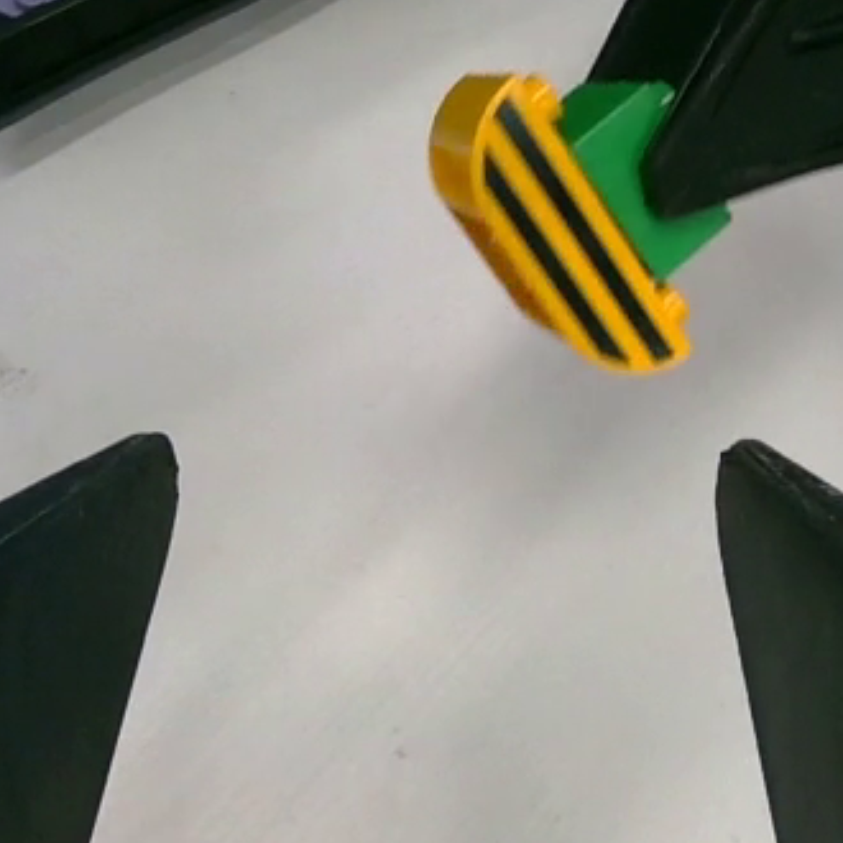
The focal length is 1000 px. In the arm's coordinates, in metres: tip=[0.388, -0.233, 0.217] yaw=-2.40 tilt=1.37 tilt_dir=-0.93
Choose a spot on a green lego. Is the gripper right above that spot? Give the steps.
Green lego: at (614, 118)
Spot straight below the gripper: (182, 650)
Error right in the image ≈ 0.026 m
Error up in the image ≈ 0.063 m
Image right, in the arm's axes = (cos(yaw), sin(yaw)) = (cos(-2.40), sin(-2.40)) = (-0.737, -0.675)
Image up, in the arm's axes = (-sin(yaw), cos(yaw)) = (0.675, -0.737)
Move = error right * image right + error up * image up = 0.026 * (-0.737, -0.675) + 0.063 * (0.675, -0.737) = (0.023, -0.064) m
Goal = tip + move = (0.388, -0.233) + (0.023, -0.064) = (0.411, -0.297) m
Distance to move = sqrt(0.023^2 + (-0.064)^2) = 0.068 m
Lined up (within 0.02 m)? 0.068 >= 0.02, so no
